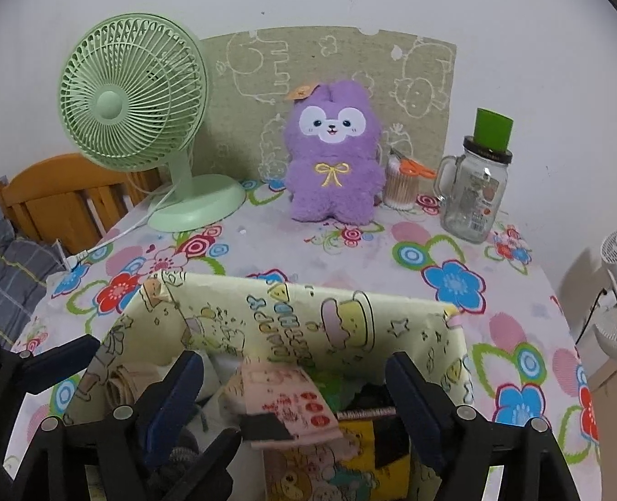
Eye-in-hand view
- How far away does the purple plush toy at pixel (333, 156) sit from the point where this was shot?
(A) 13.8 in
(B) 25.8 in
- A
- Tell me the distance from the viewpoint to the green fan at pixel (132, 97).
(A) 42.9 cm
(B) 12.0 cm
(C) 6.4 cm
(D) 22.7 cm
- D
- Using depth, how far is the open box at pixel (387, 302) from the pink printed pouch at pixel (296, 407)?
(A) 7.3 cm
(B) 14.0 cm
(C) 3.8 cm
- A
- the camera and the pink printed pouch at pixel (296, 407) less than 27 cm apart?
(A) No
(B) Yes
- B
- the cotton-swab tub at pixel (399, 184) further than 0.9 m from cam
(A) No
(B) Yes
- A
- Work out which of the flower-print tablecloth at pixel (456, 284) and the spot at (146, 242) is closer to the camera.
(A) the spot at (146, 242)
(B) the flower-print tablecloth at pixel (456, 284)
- B
